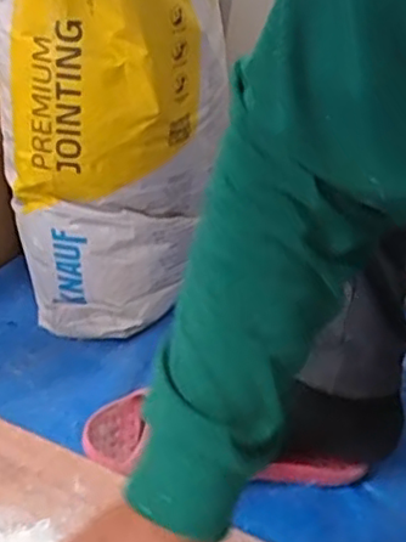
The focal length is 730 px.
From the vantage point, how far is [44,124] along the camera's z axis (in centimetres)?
70.0

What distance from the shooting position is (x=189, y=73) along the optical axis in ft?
2.350

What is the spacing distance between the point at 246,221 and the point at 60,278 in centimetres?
42.8

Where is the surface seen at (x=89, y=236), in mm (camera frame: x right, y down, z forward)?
(-122, -37, 775)

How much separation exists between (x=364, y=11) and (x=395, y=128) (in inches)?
2.37

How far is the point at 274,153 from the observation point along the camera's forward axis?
0.395m

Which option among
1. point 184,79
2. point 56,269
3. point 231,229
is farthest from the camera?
point 56,269

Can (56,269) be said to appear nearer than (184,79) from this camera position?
No

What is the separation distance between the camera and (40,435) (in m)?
0.689

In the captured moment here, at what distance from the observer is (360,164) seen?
38.4cm

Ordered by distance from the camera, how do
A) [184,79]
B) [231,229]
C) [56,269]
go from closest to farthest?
[231,229] → [184,79] → [56,269]

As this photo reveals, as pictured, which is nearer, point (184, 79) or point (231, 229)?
point (231, 229)

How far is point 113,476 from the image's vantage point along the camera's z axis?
65.2 cm

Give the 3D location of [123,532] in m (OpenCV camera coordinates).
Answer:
(-0.047, 0.153, 0.431)

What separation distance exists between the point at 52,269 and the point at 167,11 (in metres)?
0.302

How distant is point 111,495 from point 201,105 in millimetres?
399

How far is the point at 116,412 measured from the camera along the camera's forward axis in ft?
2.379

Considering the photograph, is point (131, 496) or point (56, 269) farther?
point (56, 269)

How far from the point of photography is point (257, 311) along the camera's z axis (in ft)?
1.386

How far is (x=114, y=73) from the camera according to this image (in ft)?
2.205

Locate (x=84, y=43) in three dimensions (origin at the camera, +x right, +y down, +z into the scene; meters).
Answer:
(-0.109, -0.210, 0.660)

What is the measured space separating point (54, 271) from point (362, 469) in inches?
14.68

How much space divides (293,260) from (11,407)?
1.361 feet
